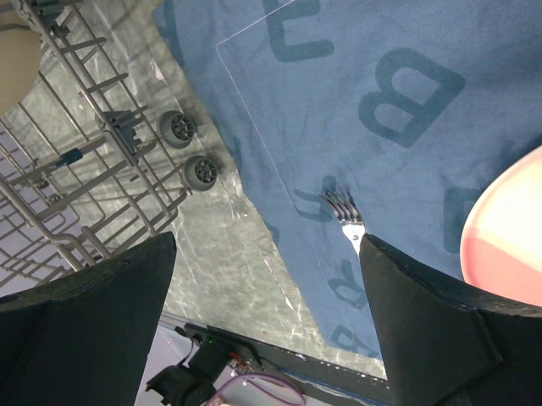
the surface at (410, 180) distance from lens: 22.5 cm
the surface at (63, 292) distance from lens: 8.2 cm
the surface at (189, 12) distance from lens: 24.3 cm
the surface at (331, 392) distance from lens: 50.2 cm
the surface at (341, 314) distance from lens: 36.6 cm
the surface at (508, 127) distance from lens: 17.6 cm
